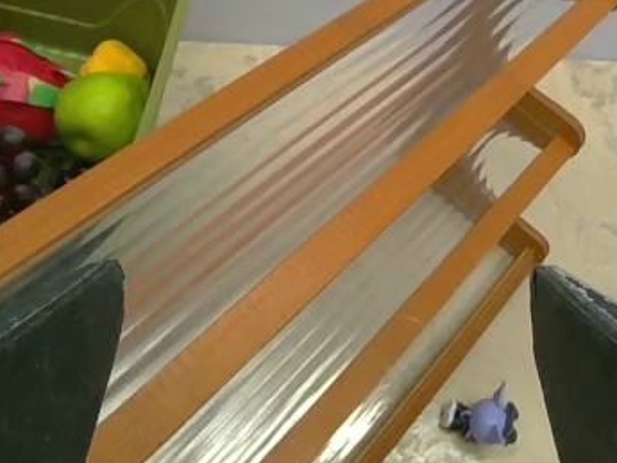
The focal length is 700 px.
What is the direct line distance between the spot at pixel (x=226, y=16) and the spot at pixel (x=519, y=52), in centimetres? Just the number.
41.7
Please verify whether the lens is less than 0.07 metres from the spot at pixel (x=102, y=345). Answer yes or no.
no
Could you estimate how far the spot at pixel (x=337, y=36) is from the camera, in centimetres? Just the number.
36.6
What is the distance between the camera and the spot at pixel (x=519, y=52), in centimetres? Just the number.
39.5
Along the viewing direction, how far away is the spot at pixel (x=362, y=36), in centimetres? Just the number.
37.3
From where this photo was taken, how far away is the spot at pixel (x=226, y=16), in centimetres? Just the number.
73.2
